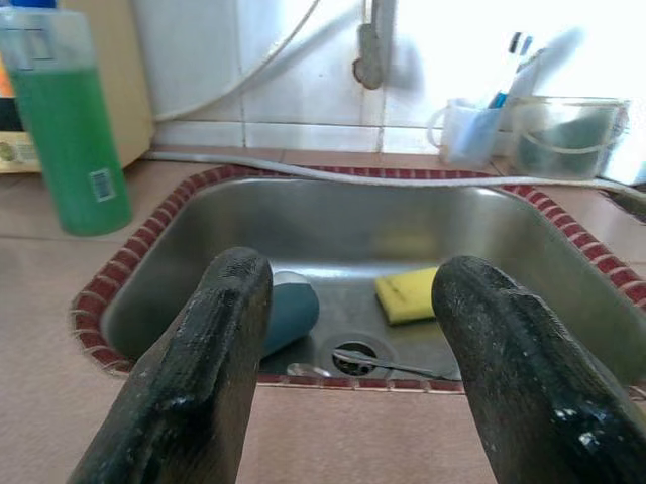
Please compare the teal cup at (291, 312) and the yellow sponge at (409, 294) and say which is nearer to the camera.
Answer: teal cup
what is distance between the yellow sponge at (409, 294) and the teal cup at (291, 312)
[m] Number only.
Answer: 0.16
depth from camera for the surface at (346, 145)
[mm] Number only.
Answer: 561
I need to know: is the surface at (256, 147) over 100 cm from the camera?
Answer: No
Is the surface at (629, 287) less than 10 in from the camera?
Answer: No
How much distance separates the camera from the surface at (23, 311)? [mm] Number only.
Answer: 262
